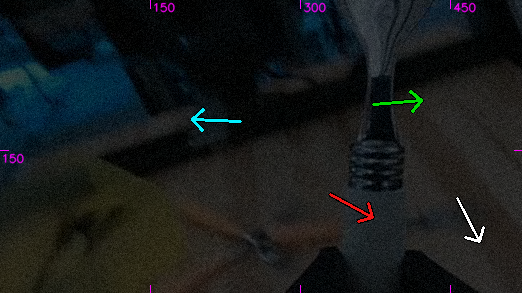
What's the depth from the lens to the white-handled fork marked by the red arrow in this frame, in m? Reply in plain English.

That's 0.095 metres.

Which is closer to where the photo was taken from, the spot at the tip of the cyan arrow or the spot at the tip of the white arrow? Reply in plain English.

The closer one is the spot at the tip of the white arrow.

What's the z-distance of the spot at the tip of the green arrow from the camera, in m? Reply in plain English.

Looks like 0.584 metres.

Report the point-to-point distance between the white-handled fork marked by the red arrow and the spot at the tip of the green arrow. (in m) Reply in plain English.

Looks like 0.527 metres.

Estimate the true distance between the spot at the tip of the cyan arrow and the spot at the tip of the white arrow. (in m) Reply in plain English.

About 0.489 metres apart.

